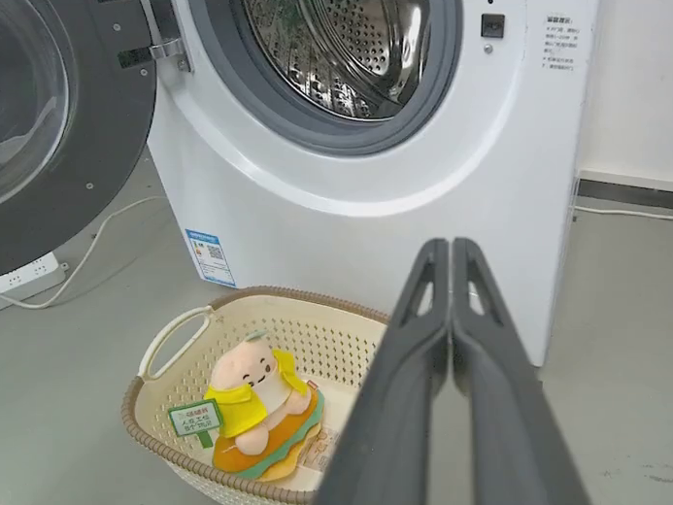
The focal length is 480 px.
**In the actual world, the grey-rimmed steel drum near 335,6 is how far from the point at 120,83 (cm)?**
39.2cm

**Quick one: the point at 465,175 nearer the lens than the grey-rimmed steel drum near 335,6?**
yes

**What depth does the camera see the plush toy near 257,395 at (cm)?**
58.2cm

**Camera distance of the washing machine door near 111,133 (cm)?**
63.4cm

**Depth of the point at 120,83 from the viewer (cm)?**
61.4cm

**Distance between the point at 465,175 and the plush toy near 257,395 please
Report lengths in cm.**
34.5cm

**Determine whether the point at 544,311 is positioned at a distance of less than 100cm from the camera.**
yes

